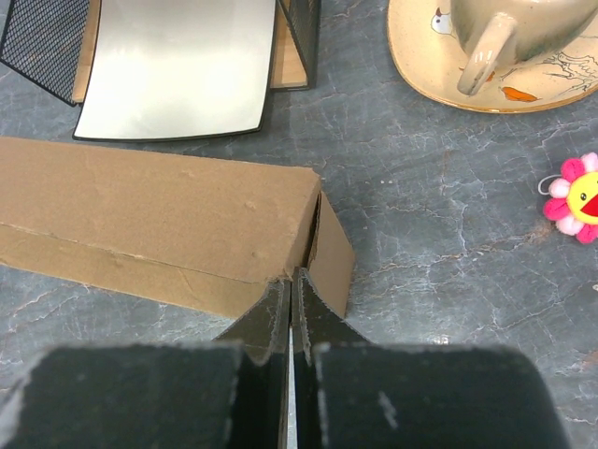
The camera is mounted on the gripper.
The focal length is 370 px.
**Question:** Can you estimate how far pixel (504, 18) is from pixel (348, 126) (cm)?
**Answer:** 14.7 cm

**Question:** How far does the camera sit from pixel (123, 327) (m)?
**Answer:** 0.372 m

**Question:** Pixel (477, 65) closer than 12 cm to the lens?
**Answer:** No

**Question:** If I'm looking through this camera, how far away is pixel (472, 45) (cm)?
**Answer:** 28.1 cm

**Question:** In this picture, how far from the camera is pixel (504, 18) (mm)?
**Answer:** 245 mm

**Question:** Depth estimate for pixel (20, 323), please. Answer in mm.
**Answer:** 406 mm

